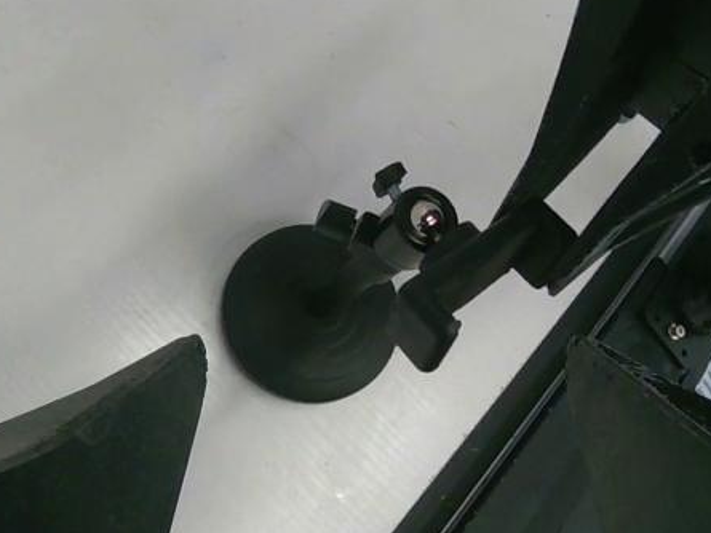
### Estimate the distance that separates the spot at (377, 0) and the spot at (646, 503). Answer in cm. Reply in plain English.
I get 43.7 cm.

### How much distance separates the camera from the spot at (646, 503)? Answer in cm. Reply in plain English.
It's roughly 10.0 cm from the lens.

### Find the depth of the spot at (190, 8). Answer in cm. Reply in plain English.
It's 40.9 cm away.

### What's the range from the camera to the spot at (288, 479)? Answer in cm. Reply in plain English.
It's 37.7 cm away.

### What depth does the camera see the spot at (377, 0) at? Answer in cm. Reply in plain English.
It's about 46.7 cm away.

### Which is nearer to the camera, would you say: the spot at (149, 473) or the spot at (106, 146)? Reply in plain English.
the spot at (149, 473)

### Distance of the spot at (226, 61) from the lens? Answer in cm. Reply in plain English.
The spot at (226, 61) sits about 41.2 cm away.

